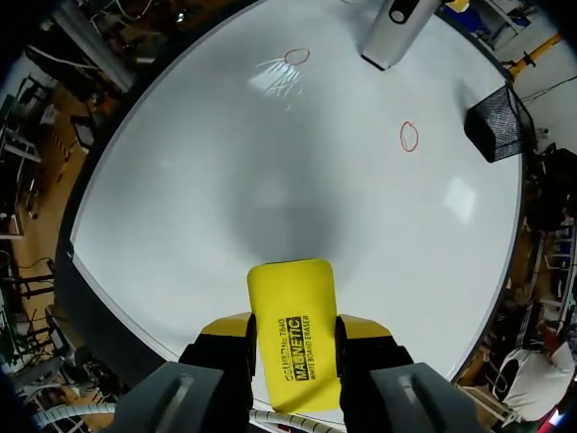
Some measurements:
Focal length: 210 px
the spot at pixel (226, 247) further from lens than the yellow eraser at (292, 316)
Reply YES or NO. YES
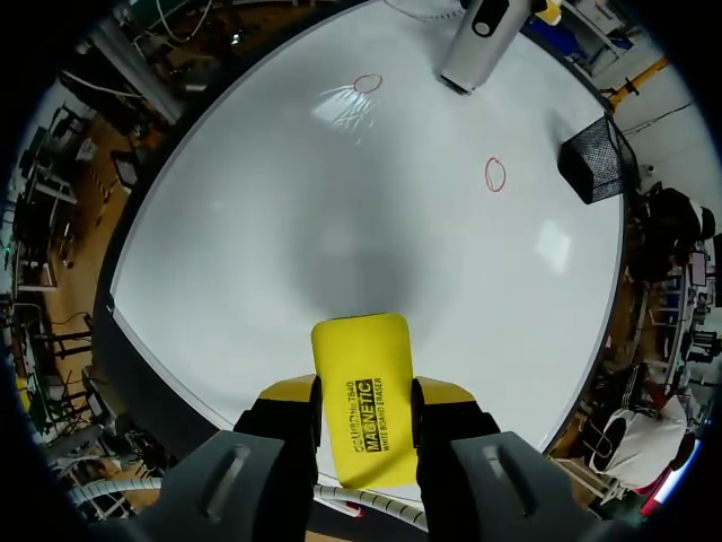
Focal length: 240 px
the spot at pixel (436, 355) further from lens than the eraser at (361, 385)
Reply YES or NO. YES
